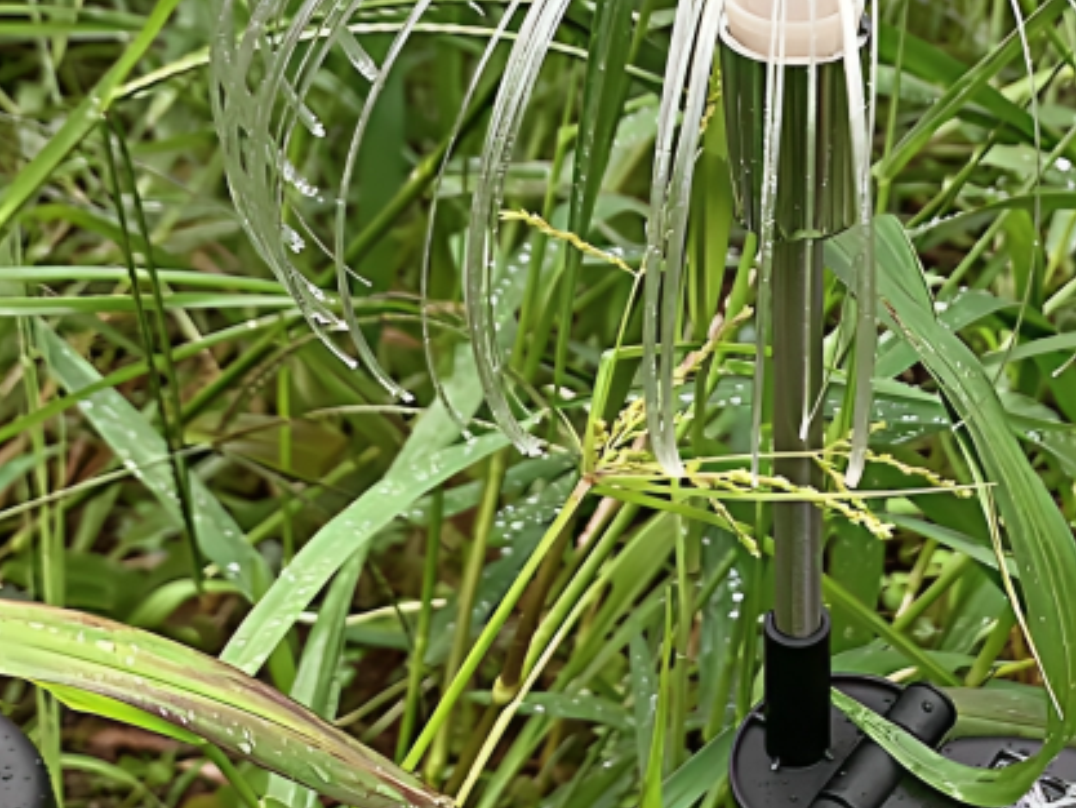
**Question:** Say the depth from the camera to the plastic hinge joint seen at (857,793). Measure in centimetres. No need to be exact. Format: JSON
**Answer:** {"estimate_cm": 59}

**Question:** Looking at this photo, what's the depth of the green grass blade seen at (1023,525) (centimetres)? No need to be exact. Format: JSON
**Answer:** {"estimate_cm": 54}

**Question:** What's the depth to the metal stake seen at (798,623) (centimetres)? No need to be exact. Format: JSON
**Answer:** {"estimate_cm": 58}

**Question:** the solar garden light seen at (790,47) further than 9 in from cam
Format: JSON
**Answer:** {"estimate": true}

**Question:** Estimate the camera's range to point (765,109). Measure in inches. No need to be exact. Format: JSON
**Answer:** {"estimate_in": 20}

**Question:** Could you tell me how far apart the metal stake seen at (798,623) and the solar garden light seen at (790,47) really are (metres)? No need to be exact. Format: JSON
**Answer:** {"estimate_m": 0.13}

